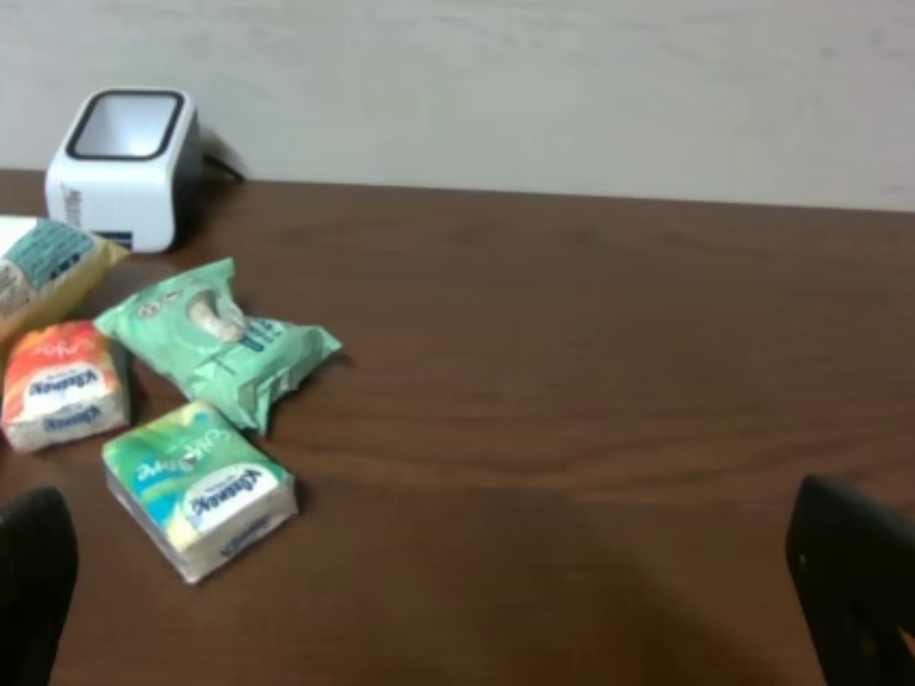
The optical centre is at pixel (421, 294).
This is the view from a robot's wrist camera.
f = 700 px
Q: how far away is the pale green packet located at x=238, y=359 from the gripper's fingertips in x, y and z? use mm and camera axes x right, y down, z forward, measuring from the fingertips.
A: [-88, -4, 243]
